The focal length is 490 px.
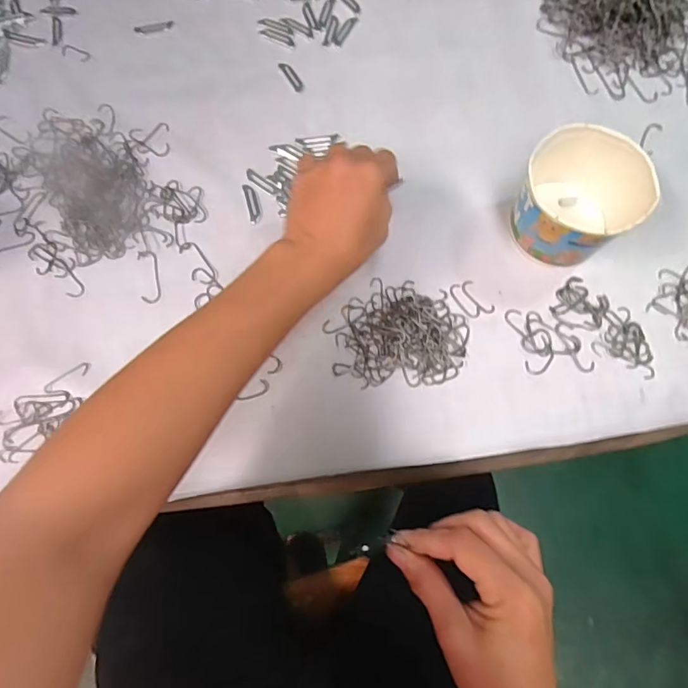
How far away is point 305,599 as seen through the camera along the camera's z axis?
1.631ft

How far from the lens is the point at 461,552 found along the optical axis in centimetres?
27.7

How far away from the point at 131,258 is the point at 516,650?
1.317 feet

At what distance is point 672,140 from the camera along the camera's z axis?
45.0 centimetres

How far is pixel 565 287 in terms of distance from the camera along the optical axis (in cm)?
41.4

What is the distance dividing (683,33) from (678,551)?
0.99 meters

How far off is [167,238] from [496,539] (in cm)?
35.3

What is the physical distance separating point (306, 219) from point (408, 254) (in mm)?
131

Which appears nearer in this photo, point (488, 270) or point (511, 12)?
point (488, 270)

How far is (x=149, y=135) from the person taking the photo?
46.3 cm

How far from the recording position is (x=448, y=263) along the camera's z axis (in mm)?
427

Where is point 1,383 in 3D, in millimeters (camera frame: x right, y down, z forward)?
(-278, 32, 400)

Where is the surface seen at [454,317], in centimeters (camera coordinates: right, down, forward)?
(9.2, -2.2, 41.1)

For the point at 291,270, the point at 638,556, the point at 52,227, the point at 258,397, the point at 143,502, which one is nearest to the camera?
the point at 143,502

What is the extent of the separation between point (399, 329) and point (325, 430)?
10.2 cm

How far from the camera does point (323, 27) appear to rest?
0.49m

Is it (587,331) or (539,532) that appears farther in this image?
(539,532)

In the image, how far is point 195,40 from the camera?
1.620ft

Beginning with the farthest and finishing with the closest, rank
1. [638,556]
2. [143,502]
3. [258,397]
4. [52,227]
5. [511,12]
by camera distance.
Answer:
[638,556]
[511,12]
[52,227]
[258,397]
[143,502]

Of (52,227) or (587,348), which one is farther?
(52,227)

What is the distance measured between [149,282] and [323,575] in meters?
0.34

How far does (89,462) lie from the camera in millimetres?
227

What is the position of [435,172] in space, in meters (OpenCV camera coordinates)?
(0.084, -0.159, 0.456)
